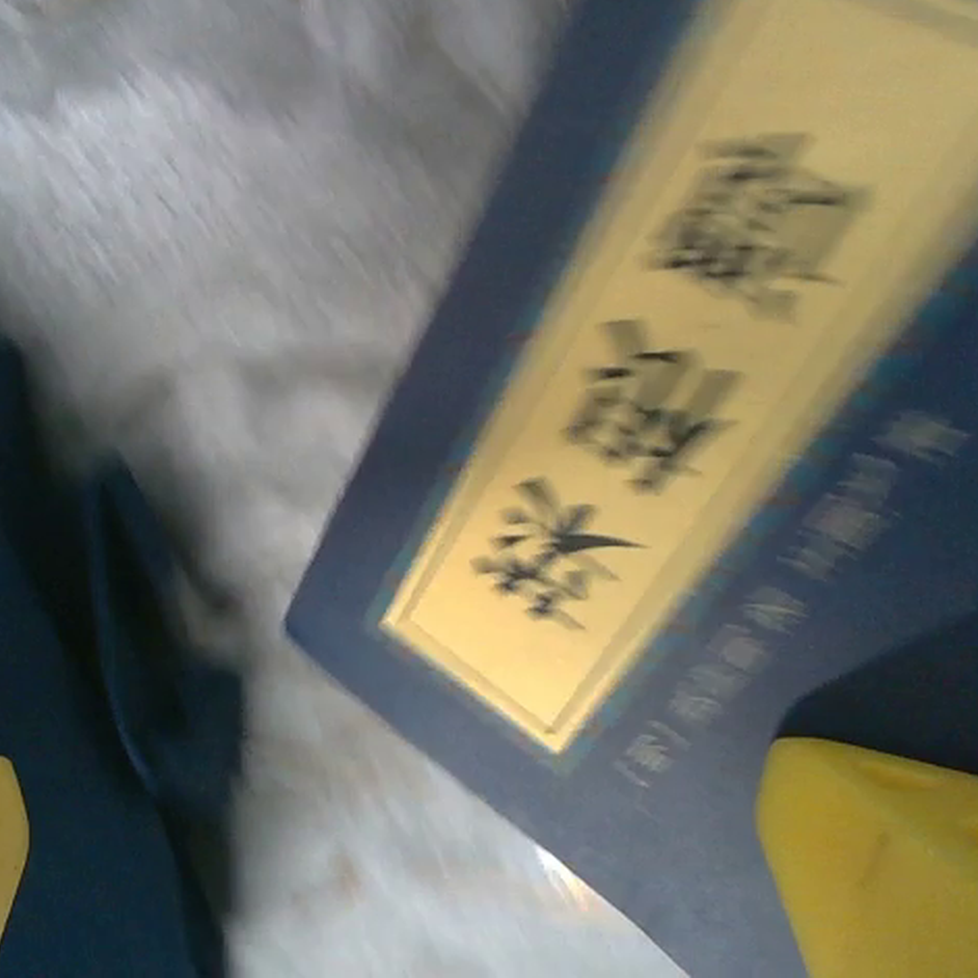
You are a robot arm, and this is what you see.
(1) Forward distance along the gripper's axis, fingertips to the yellow label at 690,376 (millimetres)? A rough figure will do. Digits only.
Solution: 18
(2) distance left right from fingers to the yellow label at 690,376 (millimetres)? A rough figure will do. Digits only. Positive means right.
Solution: 34
